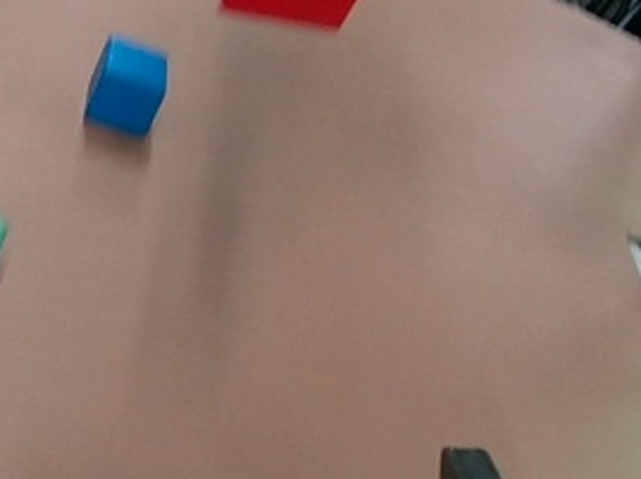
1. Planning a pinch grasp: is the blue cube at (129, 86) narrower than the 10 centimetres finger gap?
Yes
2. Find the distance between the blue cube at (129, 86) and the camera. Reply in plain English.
From the viewpoint of this photo, the blue cube at (129, 86) is 0.689 metres away.
